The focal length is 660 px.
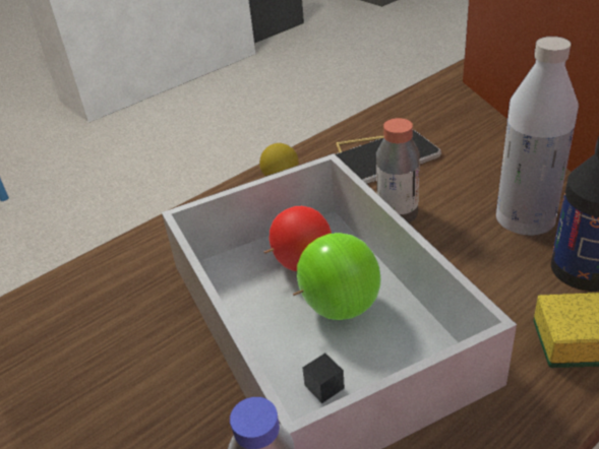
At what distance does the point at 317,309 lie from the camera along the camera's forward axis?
23.88 inches

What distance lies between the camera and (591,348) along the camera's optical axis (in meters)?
0.555

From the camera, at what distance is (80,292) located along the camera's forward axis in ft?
2.307

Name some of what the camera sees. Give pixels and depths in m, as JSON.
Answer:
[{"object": "sponge", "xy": [596, 329], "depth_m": 0.558}, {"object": "block", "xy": [323, 378], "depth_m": 0.551}, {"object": "bottle", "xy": [399, 169], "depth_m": 0.699}]

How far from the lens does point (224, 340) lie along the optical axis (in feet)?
1.901

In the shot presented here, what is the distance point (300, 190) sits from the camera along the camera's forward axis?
73.2cm

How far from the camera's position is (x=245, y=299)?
669 mm

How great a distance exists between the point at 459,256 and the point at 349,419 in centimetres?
27.4

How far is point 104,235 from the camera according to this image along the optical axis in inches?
71.20

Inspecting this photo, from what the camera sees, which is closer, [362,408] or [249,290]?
[362,408]

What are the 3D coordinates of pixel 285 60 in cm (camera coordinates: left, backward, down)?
(5.6, -260.4, -64.7)

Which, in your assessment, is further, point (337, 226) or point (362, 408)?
point (337, 226)

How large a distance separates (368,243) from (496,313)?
208 millimetres

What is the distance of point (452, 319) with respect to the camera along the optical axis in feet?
1.954

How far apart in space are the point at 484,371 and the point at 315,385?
0.139m

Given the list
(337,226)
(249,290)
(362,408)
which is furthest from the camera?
(337,226)

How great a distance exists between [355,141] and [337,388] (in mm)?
416

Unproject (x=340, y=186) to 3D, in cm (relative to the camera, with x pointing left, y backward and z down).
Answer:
(-4.5, -73.0, -4.2)
